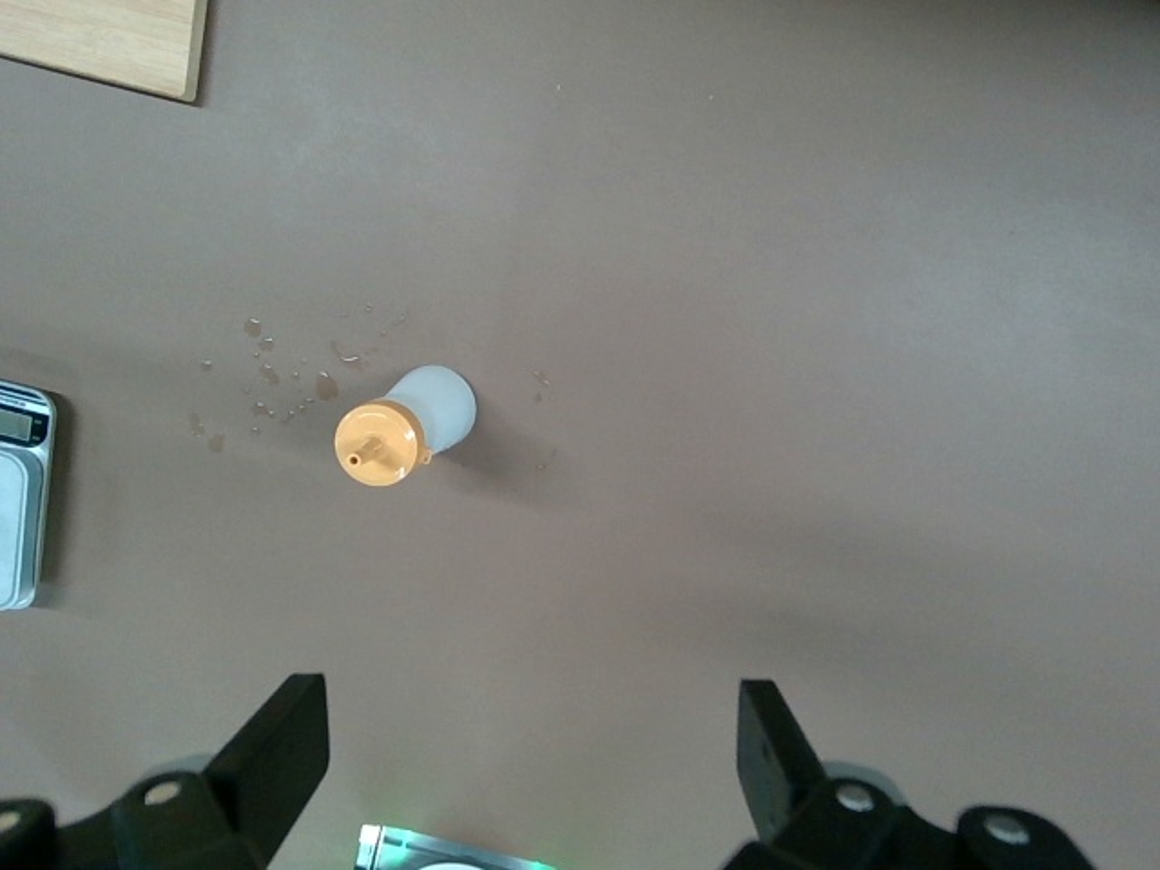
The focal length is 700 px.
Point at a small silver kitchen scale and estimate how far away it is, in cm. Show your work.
Pixel: (26, 408)
Opposite edges: (28, 386), (28, 604)
Size in the image = 604 − 386 = 218 px
True size ≈ 19.4 cm
Distance from the camera = focal length × true size ÷ size in the image = 700 × 19.4 ÷ 218 = 62.3 cm
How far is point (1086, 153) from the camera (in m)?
0.54
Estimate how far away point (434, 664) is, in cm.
64.5
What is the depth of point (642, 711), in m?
0.65
